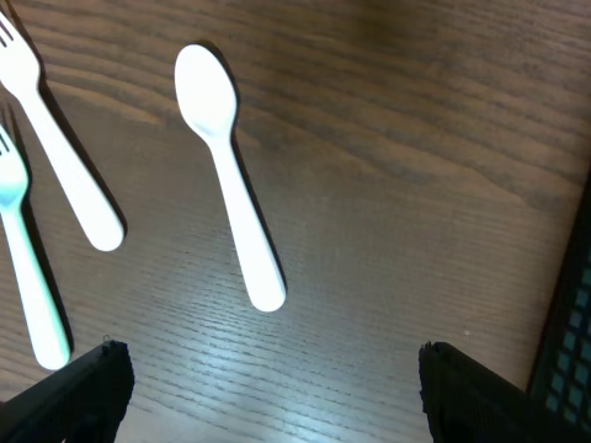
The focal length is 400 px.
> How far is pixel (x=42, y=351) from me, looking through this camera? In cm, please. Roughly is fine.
24
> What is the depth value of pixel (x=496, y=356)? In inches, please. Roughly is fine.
10
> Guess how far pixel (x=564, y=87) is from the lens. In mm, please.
241
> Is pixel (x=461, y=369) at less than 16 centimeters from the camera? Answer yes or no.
Yes
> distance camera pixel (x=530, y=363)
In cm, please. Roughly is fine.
25
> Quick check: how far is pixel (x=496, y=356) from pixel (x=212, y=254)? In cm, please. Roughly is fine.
19
